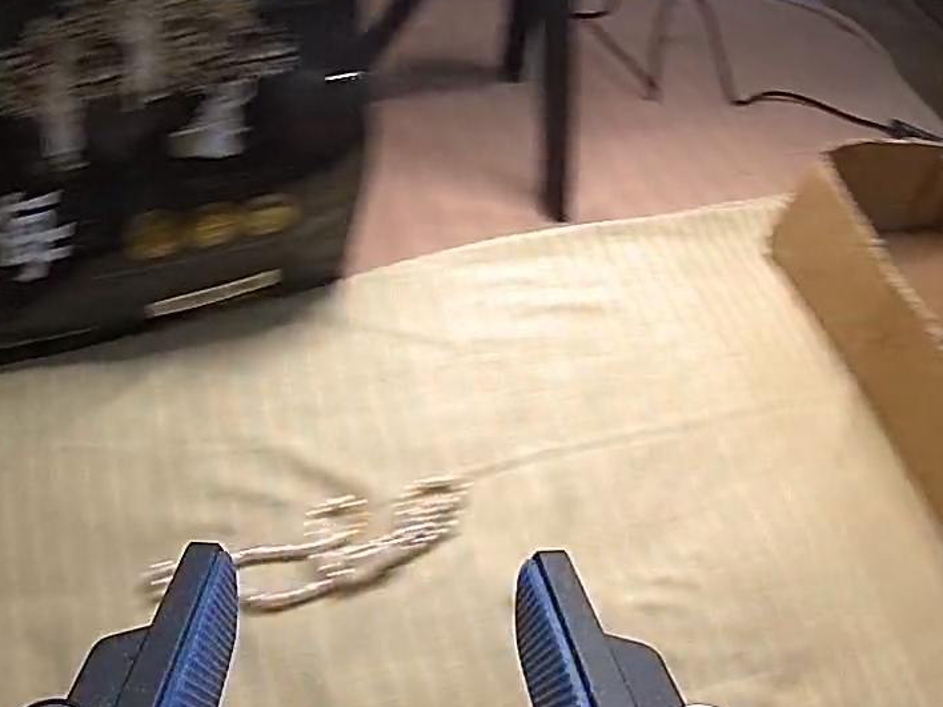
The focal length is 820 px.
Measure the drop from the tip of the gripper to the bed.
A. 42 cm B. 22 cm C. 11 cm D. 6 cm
C.
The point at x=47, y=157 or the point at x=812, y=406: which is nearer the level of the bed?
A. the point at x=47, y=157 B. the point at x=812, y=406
B.
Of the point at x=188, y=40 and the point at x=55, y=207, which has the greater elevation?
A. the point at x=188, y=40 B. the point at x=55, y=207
A.
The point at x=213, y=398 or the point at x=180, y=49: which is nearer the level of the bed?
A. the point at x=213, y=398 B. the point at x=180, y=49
A.
